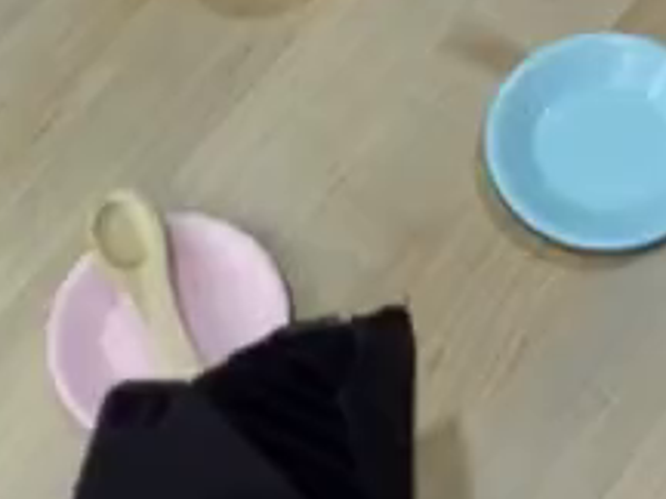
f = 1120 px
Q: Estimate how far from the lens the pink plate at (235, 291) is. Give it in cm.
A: 37.2 centimeters
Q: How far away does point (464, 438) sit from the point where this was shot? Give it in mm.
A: 350 millimeters
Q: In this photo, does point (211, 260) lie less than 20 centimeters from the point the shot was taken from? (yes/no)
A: no
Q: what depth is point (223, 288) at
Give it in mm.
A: 374 millimeters
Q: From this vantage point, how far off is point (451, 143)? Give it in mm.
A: 387 millimeters
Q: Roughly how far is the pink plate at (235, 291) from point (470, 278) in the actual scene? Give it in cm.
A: 7.7 centimeters
